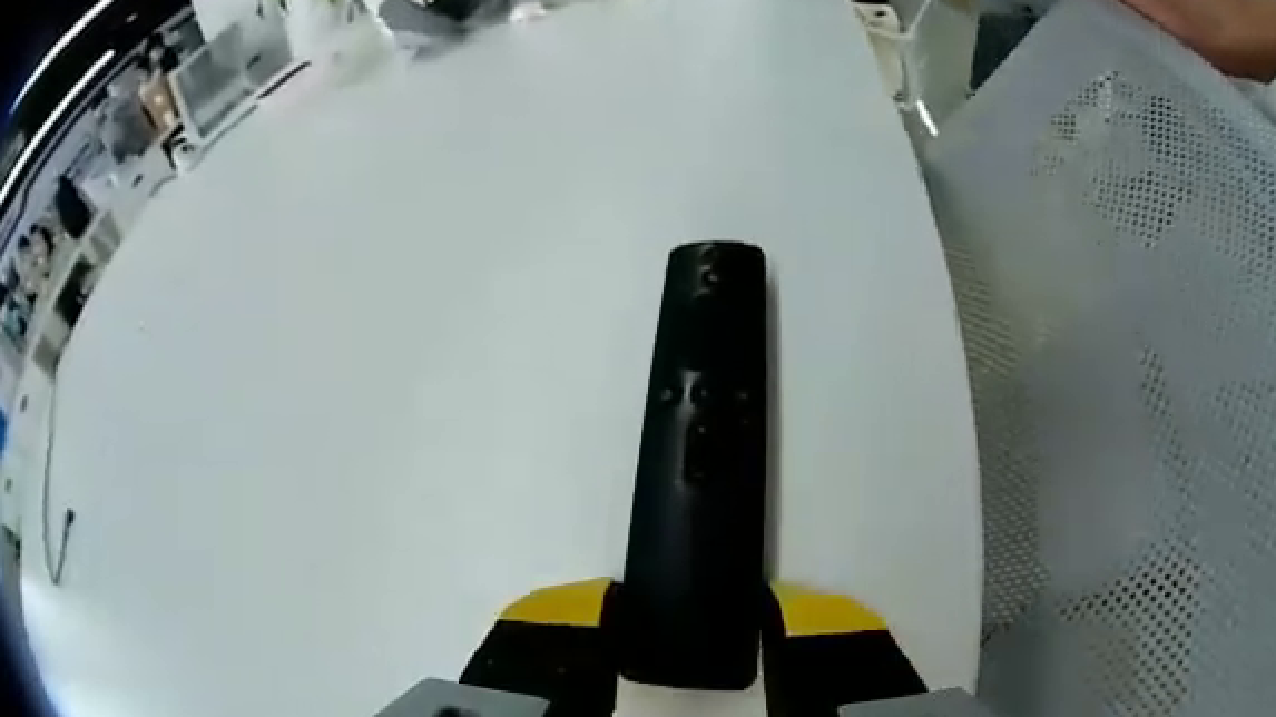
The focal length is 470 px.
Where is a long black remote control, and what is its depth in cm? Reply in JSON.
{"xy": [695, 571], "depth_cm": 10.3}
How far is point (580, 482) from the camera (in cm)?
14.1
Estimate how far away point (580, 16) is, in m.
0.397
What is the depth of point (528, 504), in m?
0.136
